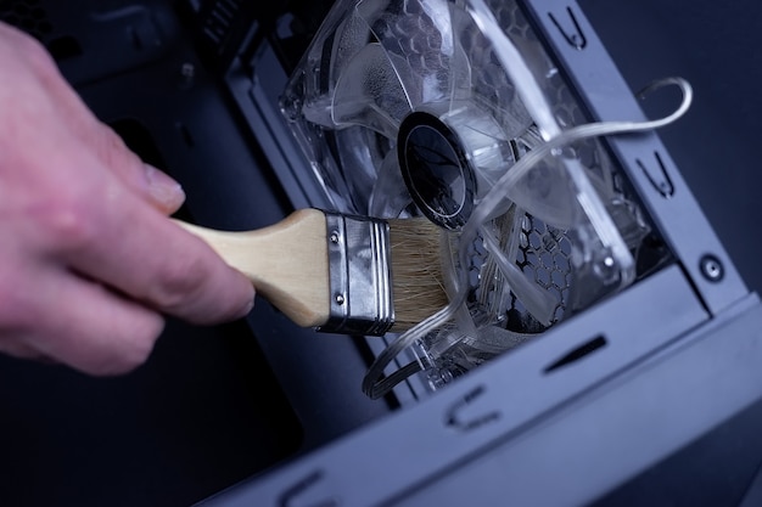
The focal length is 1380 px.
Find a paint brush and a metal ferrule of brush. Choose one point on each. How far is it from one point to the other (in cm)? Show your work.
Paint brush: at (340, 270), depth ≈ 55.5 cm
Metal ferrule of brush: at (359, 275), depth ≈ 56.2 cm
Offset in the image plane ≈ 0.8 cm
Depth offset = 56.2 - 55.5 = 0.7 cm
Total distance = √(offset in the image plane² + depth offset²) = √(0.8² + 0.7²) = 1.1 cm
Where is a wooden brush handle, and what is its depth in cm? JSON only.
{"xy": [281, 263], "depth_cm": 53.9}
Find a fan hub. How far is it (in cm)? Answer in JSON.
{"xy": [436, 169], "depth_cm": 56.0}
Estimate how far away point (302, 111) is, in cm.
63.9
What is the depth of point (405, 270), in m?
0.58
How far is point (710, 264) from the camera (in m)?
0.47
